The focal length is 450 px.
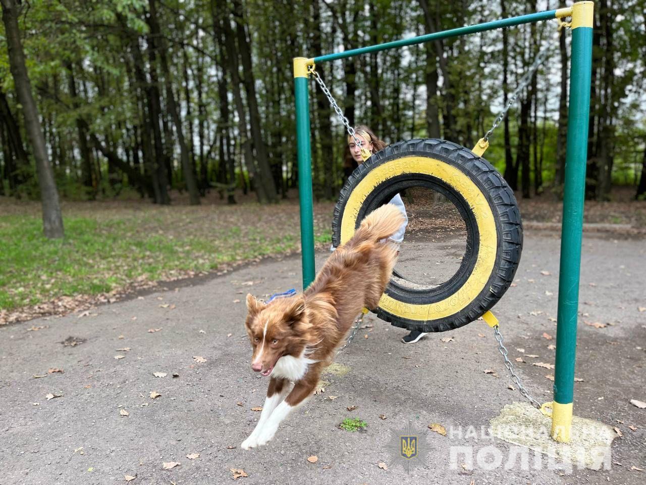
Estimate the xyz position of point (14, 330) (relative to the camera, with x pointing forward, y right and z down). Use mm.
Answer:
(6055, -4149, 1186)

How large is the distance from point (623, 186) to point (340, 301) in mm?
29496

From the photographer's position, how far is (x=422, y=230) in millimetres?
3859

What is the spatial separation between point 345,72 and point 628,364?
18.5 m

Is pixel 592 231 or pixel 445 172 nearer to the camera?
pixel 445 172

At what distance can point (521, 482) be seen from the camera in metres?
2.95

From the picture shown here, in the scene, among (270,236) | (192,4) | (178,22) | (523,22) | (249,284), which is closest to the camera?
(523,22)

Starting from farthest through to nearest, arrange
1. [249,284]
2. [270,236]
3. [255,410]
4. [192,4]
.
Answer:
[192,4] → [270,236] → [249,284] → [255,410]

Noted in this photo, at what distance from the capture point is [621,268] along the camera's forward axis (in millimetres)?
8945

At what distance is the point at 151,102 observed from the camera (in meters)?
21.2

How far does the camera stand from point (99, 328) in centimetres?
605

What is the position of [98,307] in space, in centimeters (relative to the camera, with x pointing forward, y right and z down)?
(701, -351, 101)

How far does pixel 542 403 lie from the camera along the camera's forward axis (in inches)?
154

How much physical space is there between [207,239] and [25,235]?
4.82 m

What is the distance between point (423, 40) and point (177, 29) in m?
18.7

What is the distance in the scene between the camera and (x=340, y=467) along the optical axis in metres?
3.11

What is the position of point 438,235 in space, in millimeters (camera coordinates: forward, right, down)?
(3773, 968, -57)

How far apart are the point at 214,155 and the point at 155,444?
35.5 meters

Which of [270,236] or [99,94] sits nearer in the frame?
[270,236]

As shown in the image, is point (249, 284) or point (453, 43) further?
point (453, 43)

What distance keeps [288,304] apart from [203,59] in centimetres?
2920

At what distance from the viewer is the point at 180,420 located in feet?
12.3

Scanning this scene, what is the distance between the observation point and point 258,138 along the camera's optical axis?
20172 millimetres
